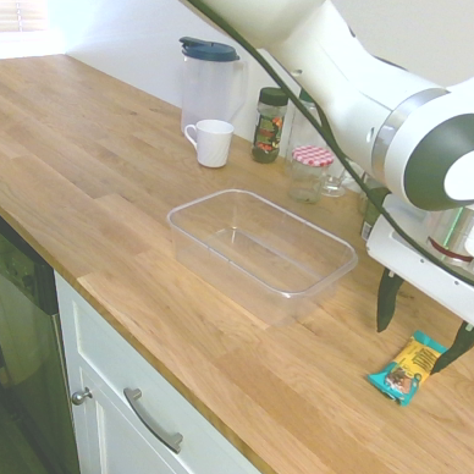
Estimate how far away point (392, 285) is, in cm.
58.3
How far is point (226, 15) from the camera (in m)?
0.266
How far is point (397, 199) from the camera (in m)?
0.551
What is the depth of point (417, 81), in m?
0.410
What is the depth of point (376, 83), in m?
0.426
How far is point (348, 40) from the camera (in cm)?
40.5
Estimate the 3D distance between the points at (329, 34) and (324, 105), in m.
0.069
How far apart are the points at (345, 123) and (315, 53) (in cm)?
7.6
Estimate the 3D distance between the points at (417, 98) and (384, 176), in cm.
6.6
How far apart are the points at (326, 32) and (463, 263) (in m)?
0.269
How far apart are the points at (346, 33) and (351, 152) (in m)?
0.103
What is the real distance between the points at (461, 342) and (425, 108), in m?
0.276
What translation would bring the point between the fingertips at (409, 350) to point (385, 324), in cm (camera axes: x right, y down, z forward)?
-2.6, -3.1, 1.5
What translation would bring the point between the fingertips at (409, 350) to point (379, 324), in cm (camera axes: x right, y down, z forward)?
-3.3, -3.1, 1.6
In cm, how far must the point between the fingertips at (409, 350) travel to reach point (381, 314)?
5.6
